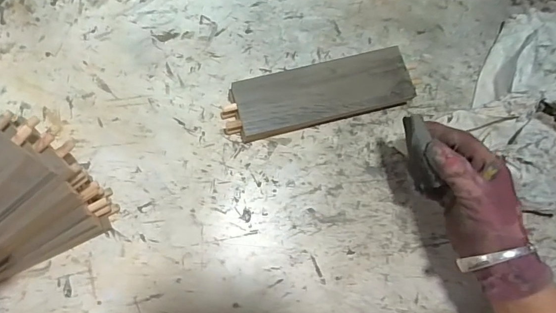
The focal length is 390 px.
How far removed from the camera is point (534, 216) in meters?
0.51

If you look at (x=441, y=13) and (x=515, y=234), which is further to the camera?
(x=441, y=13)

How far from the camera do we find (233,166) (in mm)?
456

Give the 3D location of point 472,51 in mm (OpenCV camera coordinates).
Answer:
(246, -136, 552)

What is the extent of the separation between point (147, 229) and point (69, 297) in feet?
0.35

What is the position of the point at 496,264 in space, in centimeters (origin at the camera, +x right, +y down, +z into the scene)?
(17.6, 8.9, 35.3)

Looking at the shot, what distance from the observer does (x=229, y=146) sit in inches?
18.17

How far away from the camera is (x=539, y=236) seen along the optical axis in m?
0.50

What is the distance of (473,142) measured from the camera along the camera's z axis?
39.8cm

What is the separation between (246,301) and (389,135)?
257 millimetres

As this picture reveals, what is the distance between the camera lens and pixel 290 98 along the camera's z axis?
0.46 meters

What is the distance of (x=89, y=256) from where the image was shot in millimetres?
407

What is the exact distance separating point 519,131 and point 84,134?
49.2 centimetres

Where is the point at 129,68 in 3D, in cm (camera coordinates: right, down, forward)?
(-18.6, -10.9, 46.6)

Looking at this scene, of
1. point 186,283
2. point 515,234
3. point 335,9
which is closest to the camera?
point 515,234

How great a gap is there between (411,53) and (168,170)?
343 millimetres

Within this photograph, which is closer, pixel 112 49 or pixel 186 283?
pixel 186 283

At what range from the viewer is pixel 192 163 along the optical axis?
1.478 feet

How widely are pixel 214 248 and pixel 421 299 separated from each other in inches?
9.14

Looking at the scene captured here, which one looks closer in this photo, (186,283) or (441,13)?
(186,283)

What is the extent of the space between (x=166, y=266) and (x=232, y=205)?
10.0 centimetres

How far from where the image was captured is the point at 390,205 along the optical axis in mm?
475

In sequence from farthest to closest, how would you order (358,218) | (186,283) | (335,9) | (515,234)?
(335,9), (358,218), (186,283), (515,234)
